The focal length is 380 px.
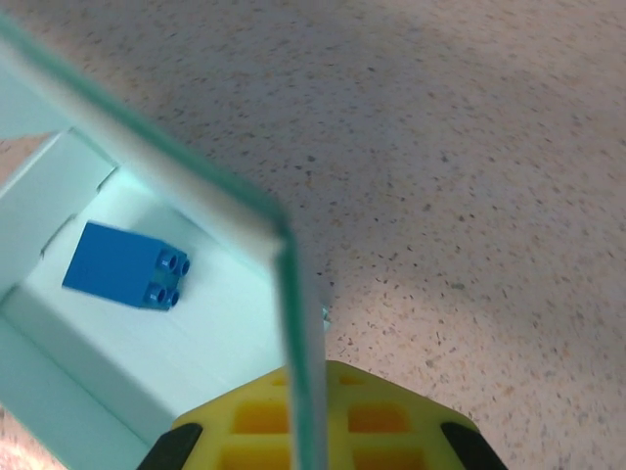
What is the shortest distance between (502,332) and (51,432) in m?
0.222

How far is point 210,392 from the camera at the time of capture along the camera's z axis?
19.4 centimetres

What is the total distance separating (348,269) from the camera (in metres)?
0.210

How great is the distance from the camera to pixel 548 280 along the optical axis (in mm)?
212

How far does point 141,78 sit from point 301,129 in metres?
0.103

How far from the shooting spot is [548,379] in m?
0.201

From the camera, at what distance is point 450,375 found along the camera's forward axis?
20.0 centimetres

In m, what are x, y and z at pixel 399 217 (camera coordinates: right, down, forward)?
(0.048, -0.012, 0.217)

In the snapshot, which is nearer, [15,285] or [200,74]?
[15,285]

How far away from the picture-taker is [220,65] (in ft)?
0.764

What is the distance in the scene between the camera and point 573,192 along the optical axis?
0.223m

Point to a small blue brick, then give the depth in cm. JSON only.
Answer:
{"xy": [122, 265], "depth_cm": 17.0}

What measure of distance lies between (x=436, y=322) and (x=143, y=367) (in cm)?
15.5

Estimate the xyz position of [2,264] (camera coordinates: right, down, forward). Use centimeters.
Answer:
(-15.7, 1.3, 19.1)

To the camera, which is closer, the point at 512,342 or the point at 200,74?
the point at 512,342

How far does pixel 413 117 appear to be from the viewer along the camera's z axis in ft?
0.752

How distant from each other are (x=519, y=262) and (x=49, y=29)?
31.4 cm
